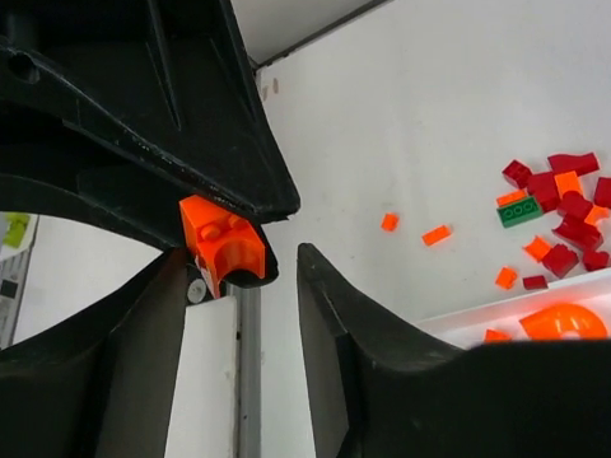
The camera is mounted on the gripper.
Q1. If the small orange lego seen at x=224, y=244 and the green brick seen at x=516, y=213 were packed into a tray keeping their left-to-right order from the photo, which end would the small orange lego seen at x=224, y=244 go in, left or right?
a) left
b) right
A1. a)

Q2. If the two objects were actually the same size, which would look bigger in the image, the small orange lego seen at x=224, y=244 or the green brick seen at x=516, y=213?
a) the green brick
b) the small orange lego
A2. b)

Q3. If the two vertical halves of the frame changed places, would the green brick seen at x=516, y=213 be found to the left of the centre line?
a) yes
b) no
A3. a)

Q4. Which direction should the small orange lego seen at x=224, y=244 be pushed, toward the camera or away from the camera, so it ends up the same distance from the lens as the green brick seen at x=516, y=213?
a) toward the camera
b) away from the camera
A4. b)

